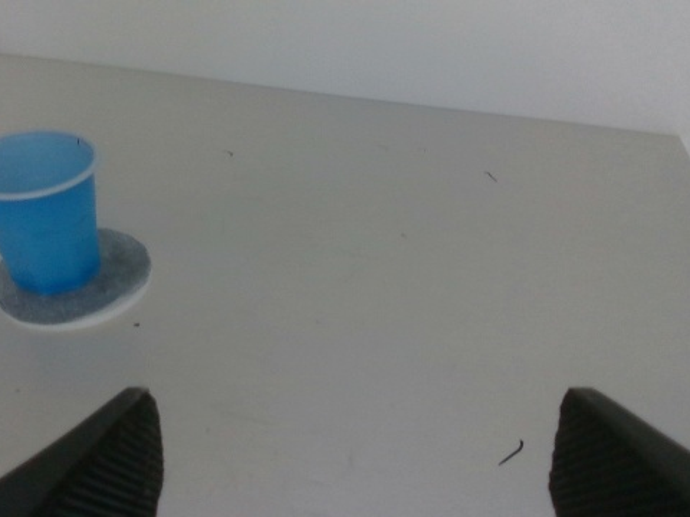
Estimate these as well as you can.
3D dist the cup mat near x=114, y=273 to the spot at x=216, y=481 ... 0.161 m
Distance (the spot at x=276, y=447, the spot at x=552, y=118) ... 0.436 m
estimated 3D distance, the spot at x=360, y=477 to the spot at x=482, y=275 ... 0.176 m
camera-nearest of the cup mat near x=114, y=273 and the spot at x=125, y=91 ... The cup mat near x=114, y=273
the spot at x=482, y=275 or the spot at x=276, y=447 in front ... The spot at x=276, y=447
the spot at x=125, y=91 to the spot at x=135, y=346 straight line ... 0.337 m
